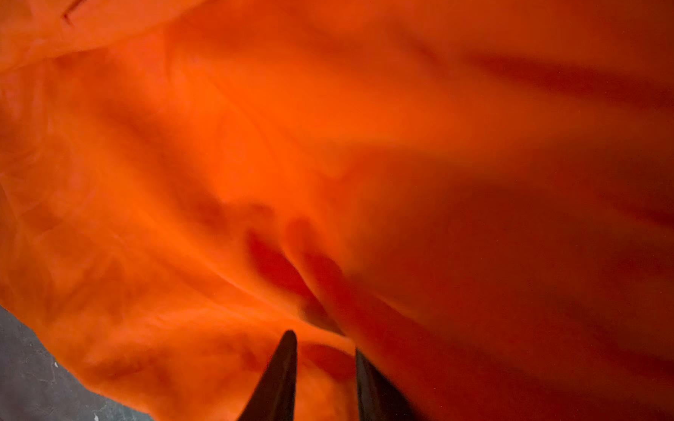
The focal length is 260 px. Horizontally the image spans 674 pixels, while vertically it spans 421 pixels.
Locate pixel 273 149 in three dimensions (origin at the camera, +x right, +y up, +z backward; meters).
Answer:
(-0.025, 0.023, -0.100)

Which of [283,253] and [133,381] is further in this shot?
[133,381]

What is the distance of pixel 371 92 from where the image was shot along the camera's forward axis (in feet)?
0.262

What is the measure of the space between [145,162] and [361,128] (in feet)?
0.344

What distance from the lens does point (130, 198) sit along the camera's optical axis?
0.127m

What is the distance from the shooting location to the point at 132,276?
0.475 feet

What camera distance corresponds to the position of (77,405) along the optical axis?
25.8 cm

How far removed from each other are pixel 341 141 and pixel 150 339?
15.7 centimetres

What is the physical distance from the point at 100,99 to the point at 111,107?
11mm

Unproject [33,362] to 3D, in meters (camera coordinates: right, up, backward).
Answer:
(-0.366, -0.172, -0.293)

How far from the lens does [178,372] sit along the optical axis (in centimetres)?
14.4

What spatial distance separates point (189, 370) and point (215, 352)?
2.1cm

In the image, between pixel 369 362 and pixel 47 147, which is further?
pixel 47 147

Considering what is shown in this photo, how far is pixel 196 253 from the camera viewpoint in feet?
0.388

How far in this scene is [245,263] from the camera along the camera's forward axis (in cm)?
11.0

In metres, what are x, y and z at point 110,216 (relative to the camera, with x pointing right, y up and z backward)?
(-0.137, -0.003, -0.146)

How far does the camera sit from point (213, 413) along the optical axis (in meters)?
0.136

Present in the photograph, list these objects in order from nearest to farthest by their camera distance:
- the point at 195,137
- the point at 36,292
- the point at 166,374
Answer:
the point at 195,137 → the point at 166,374 → the point at 36,292

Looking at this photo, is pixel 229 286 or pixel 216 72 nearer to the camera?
pixel 216 72

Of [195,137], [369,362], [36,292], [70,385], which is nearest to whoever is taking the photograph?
[369,362]

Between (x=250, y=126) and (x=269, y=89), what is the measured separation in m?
0.018

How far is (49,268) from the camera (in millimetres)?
173

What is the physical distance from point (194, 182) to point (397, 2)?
102 millimetres
